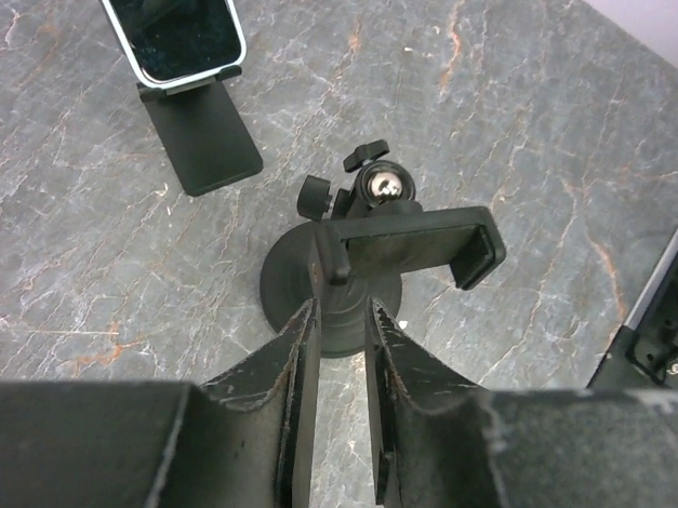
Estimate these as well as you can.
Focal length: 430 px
<question>Give me the depth of the surface at (298, 67). Measure in metres. Format: JSON</question>
<answer>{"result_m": 0.412}</answer>
<question>Is the surface at (587, 333) less than 0.9 m from the camera? Format: JSON</question>
<answer>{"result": true}</answer>
<question>For this photo, is the surface at (340, 91) or the surface at (447, 378) closer to the camera? Format: JSON</question>
<answer>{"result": "surface at (447, 378)"}</answer>
<question>How far off is the surface at (293, 121) from the surface at (585, 92)? Measure in metres. Format: JSON</question>
<answer>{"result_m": 0.323}</answer>
<question>Along the viewing direction, how far away is the surface at (650, 356)? Measure in metres. Format: JSON</question>
<answer>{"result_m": 0.353}</answer>
<question>is the surface at (585, 92) more distant from the lens than the surface at (293, 121)
Format: JSON</question>
<answer>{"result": true}</answer>
<question>Straight-line distance, the surface at (650, 356) to the surface at (298, 67)? Measure in metres. Format: JSON</question>
<answer>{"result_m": 0.411}</answer>
<question>The surface at (447, 378) is how far from the surface at (587, 333)? Measure in metres. Format: JSON</question>
<answer>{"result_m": 0.345}</answer>
